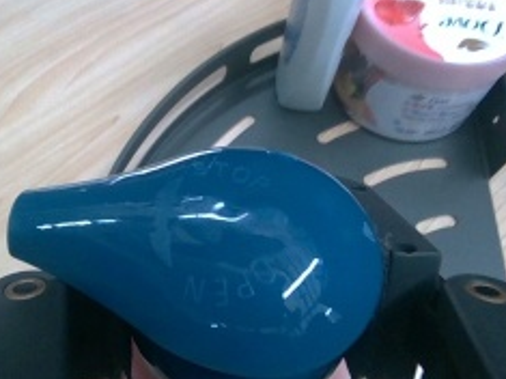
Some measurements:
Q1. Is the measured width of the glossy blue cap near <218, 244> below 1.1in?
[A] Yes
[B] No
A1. B

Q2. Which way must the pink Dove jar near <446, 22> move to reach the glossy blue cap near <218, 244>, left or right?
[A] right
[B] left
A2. B

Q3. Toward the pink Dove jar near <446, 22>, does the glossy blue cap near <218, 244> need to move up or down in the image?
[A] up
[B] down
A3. A

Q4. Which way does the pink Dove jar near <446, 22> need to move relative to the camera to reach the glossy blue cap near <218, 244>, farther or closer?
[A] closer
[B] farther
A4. A

